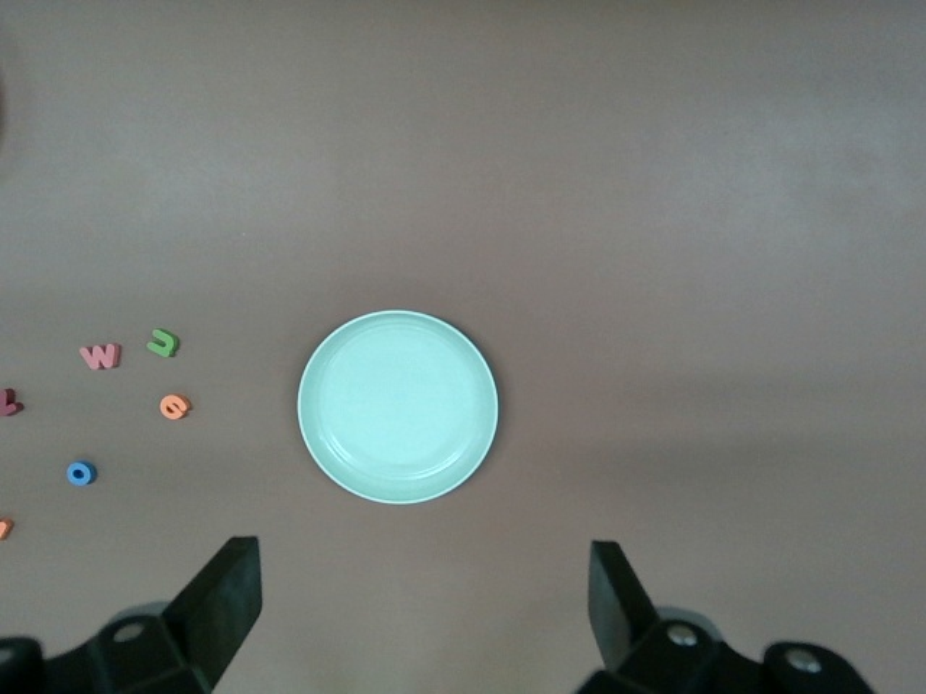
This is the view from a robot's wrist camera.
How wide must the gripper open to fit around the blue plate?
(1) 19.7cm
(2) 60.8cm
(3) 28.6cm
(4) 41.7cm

(1) 19.7cm

